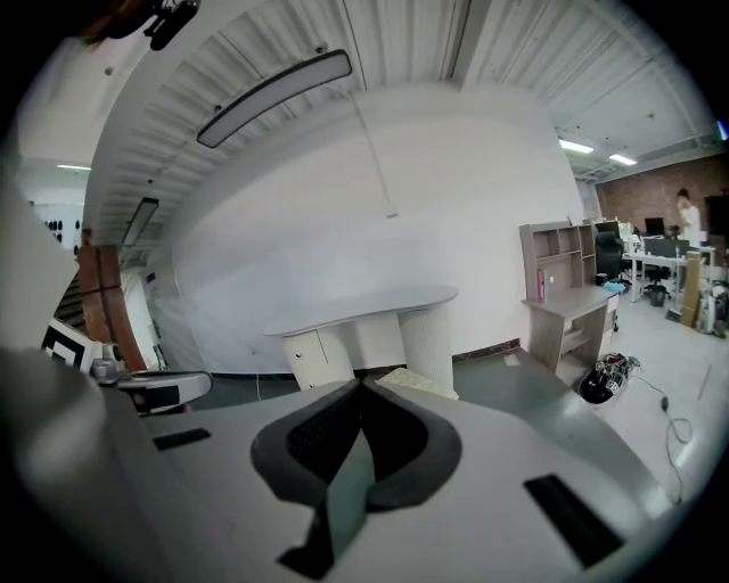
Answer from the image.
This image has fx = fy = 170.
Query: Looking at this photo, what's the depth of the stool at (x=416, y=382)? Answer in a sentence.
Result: The depth is 694 millimeters.
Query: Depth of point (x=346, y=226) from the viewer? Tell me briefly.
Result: Estimated at 1266 millimeters.
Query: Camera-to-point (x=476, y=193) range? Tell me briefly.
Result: Somewhere near 1049 millimeters.
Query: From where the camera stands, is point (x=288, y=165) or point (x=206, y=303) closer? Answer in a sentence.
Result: Point (x=288, y=165) is closest.
